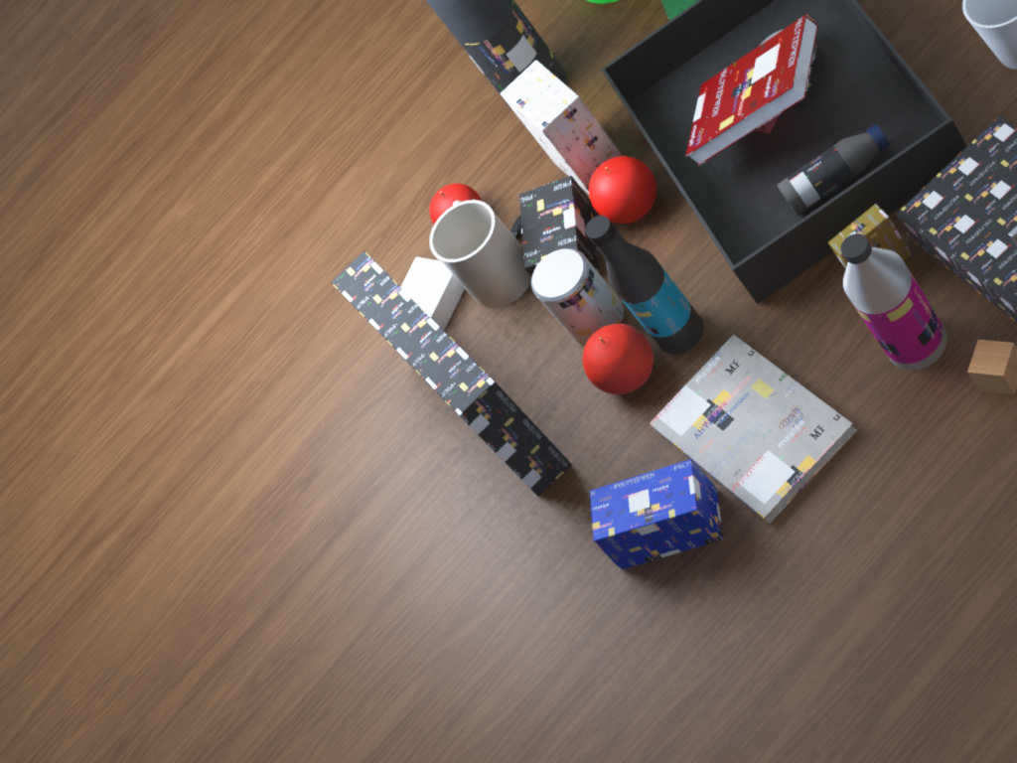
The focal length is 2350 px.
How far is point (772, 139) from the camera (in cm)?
286.5
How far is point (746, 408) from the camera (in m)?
2.663
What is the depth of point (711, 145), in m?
2.811
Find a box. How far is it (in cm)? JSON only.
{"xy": [433, 289], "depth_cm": 295.8}
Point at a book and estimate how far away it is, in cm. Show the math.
Position in the image: (753, 428)
Edges: (712, 476), (792, 378)
Apparent span = √((792 − 712)² + (476 − 378)²) = 127 px
True span ≈ 14.3 cm
Depth = focal length × true span / apparent span = 2350 × 14.3 / 127 = 264.6 cm
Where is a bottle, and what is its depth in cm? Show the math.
Position in the image: (831, 169)
Edges: (786, 200), (883, 134)
Apparent span = √((883 − 786)² + (200 − 134)²) = 117 px
True span ≈ 13.6 cm
Depth = focal length × true span / apparent span = 2350 × 13.6 / 117 = 273.2 cm
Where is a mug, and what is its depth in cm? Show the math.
Position in the image: (481, 253)
Edges: (445, 212), (520, 296)
Apparent span = √((520 − 445)² + (296 − 212)²) = 113 px
True span ≈ 13.9 cm
Depth = focal length × true span / apparent span = 2350 × 13.9 / 113 = 289.1 cm
